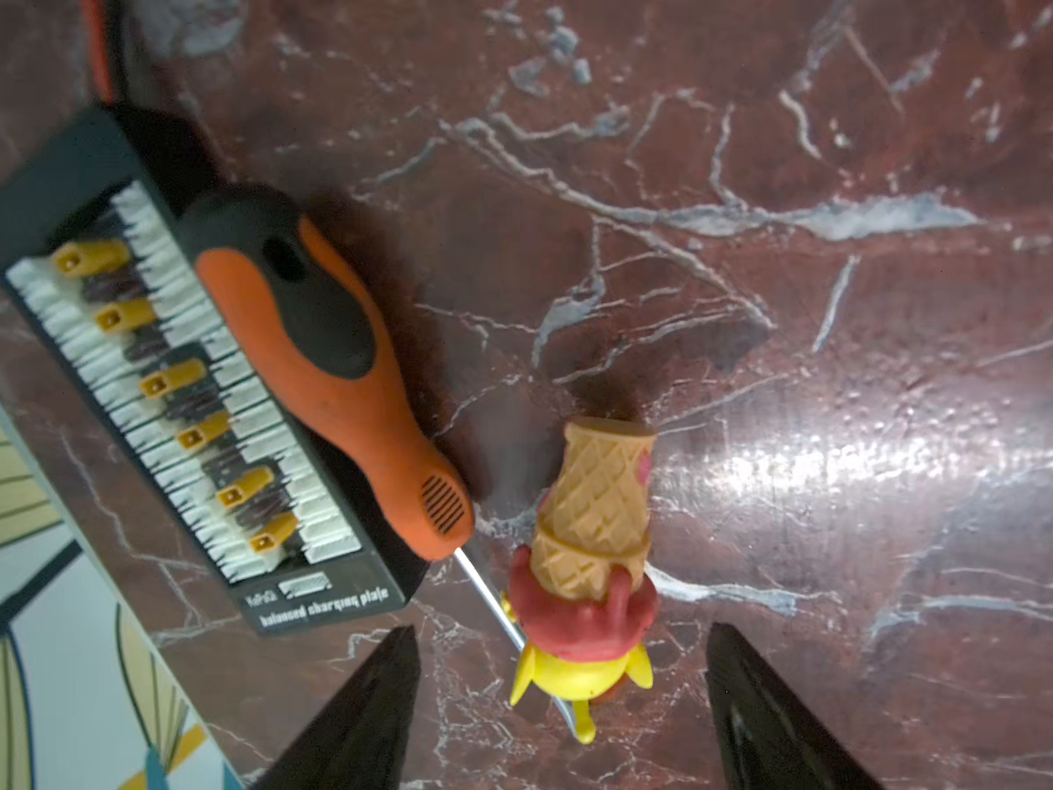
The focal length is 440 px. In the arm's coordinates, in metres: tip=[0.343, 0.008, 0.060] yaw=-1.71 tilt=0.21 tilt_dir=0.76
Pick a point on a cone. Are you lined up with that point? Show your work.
Cone: pixel (594, 511)
Where the gripper would land: (567, 612)
Error right in the picture ≈ 0.005 m
Error up in the picture ≈ 0.019 m
Picture right, in the arm's axes = (cos(yaw), sin(yaw)) = (cos(-1.71), sin(-1.71)) = (-0.139, -0.990)
Picture up, in the arm's axes = (-sin(yaw), cos(yaw)) = (0.990, -0.139)
Move = error right × picture right + error up × picture up = 0.005 × (-0.139, -0.990) + 0.019 × (0.990, -0.139) = (0.018, -0.008) m
New position = tip + move = (0.343, 0.008) + (0.018, -0.008) = (0.361, 0.000) m
Length of the move = √(0.018² + (-0.008)²) = 0.01970 m
Lined up (within 0.02 m)? 0.01970 < 0.02, so yes
